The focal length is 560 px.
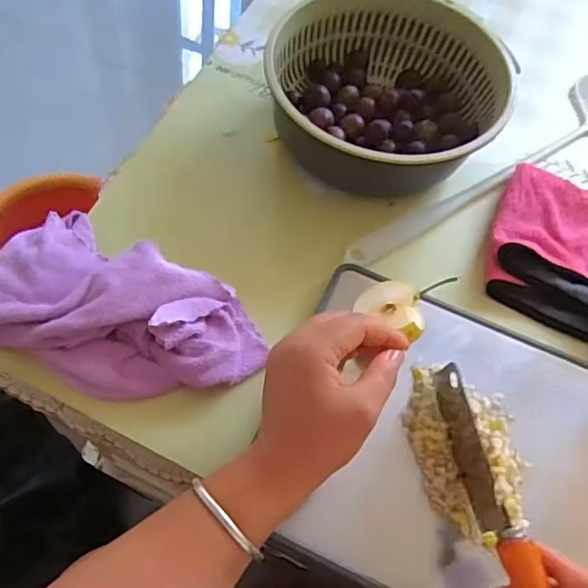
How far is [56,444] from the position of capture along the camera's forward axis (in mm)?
702

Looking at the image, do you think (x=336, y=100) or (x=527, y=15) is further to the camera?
(x=527, y=15)

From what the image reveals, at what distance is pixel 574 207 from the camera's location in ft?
1.891

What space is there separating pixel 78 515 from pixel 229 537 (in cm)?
52.3

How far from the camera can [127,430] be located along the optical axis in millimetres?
415

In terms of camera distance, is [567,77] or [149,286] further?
[567,77]

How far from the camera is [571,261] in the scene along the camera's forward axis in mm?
544

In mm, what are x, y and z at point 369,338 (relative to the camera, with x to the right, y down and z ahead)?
(46, 30, 364)

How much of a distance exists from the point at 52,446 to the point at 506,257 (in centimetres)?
58.6

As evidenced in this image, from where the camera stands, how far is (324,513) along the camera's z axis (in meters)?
0.591

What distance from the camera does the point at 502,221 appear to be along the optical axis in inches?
21.86

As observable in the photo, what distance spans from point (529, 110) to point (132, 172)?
43.6 centimetres

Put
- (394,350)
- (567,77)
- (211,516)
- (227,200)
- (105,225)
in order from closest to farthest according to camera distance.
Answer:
1. (211,516)
2. (394,350)
3. (105,225)
4. (227,200)
5. (567,77)

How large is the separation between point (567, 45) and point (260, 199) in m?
0.432

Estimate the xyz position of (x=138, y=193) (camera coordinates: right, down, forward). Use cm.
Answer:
(-15.2, -9.6, 53.5)

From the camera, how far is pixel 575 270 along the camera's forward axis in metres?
0.540

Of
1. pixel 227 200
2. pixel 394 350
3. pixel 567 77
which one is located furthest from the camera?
pixel 567 77

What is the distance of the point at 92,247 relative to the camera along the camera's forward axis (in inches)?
19.05

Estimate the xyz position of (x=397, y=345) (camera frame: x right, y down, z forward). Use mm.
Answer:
(65, 35, 372)

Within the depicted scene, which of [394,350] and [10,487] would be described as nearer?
[394,350]

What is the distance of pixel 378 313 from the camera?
1.470 ft

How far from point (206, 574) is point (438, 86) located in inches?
21.32

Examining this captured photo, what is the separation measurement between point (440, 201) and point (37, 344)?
1.307 feet
